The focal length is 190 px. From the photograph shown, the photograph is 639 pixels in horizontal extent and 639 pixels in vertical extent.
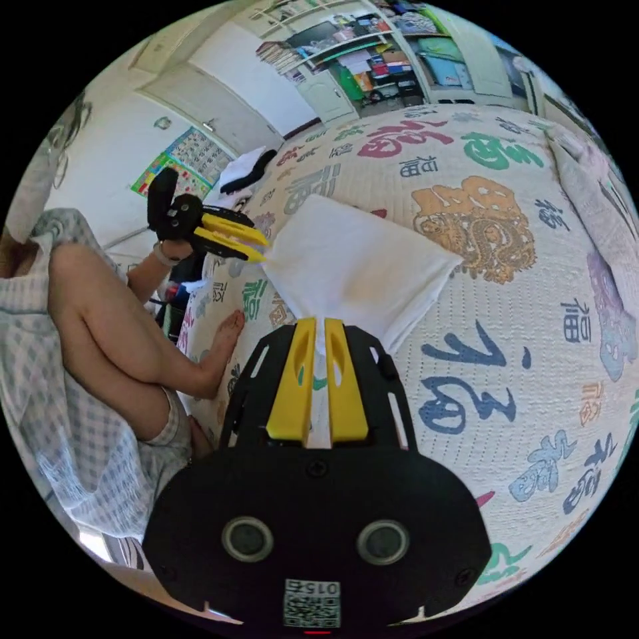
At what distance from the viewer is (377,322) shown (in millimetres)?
176

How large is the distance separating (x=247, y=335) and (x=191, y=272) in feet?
1.110

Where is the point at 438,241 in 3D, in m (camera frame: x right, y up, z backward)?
(0.127, 0.086, -0.164)

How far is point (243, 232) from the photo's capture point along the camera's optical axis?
242 mm

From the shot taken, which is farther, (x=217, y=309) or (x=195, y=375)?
(x=217, y=309)

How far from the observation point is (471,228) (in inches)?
5.77

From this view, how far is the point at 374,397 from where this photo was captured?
0.069 meters

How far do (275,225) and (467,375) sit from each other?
381mm

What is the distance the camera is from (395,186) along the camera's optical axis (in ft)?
0.695

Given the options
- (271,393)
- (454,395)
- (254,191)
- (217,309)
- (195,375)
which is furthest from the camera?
(254,191)

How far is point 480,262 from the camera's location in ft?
0.446

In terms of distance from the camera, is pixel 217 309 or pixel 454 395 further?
pixel 217 309

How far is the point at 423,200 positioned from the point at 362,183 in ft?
0.366

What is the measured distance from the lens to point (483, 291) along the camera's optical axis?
0.428ft

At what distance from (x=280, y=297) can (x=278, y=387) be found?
21.1 cm

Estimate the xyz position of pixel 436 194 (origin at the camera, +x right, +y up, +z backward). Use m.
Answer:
(0.150, 0.162, -0.176)

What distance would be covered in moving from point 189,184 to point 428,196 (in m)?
1.820

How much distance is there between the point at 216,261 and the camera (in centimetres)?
47.4

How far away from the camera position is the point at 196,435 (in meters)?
0.318

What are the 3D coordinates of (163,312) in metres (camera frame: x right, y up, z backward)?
(-0.869, 0.061, -0.836)

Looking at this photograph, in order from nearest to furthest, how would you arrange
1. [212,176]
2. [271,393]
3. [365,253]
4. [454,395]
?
1. [271,393]
2. [454,395]
3. [365,253]
4. [212,176]

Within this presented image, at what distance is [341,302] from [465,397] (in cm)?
15.2

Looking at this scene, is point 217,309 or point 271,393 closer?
point 271,393
